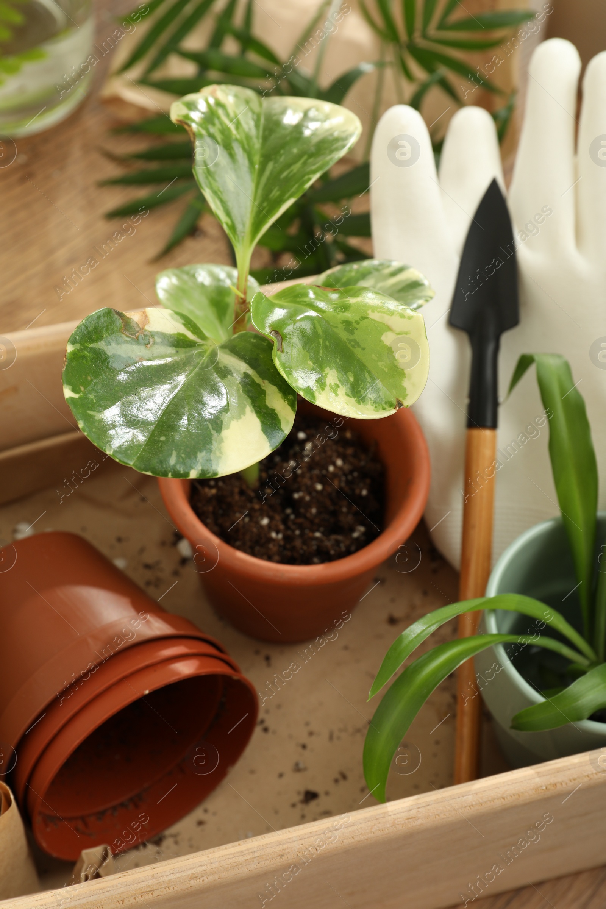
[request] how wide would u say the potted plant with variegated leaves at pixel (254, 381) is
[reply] 112 millimetres.
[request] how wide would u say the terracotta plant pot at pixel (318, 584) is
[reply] 90 millimetres.
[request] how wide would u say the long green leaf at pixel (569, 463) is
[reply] 14 millimetres.
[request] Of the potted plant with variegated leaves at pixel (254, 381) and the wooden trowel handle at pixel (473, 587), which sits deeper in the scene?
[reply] The wooden trowel handle.
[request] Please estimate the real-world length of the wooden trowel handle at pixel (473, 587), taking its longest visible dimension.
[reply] 129 millimetres.
